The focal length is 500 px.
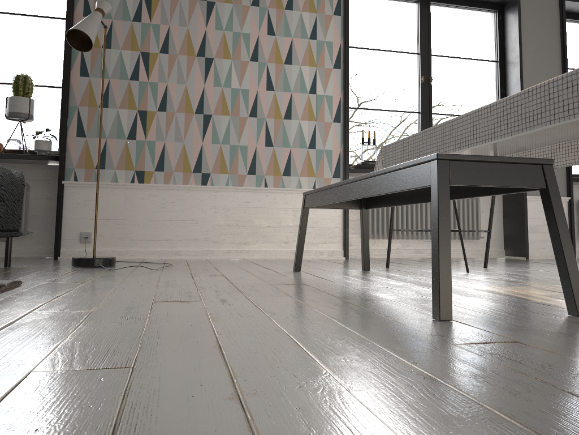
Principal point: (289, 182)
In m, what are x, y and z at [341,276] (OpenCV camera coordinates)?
(0.27, 0.48, 2.60)

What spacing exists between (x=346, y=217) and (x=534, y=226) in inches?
74.7

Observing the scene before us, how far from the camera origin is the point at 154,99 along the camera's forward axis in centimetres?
409

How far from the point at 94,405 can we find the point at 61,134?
3.62 meters

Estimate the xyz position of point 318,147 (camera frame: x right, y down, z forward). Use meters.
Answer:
(0.25, -0.31, 4.36)

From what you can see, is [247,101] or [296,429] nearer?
[296,429]

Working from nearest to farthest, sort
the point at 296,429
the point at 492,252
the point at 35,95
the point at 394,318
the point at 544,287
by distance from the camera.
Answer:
the point at 296,429 → the point at 394,318 → the point at 544,287 → the point at 492,252 → the point at 35,95

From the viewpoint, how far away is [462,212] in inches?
191

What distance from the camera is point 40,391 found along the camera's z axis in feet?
2.33

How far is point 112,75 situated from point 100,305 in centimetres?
293

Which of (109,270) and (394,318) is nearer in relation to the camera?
(394,318)

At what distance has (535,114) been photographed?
6.10 feet

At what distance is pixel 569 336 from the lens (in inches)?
44.7

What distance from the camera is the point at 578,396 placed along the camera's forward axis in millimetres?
714

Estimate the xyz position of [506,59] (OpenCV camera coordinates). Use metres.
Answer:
(2.20, -1.25, 5.06)

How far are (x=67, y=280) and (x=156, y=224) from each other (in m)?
1.76

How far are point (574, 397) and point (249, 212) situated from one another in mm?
3538

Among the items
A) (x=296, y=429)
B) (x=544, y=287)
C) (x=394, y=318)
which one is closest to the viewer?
(x=296, y=429)

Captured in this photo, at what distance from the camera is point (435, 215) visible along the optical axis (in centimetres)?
139

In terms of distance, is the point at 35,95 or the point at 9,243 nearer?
the point at 9,243

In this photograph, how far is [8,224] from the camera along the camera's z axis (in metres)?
2.75

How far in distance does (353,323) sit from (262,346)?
1.14 feet

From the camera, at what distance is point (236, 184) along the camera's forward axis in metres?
4.17
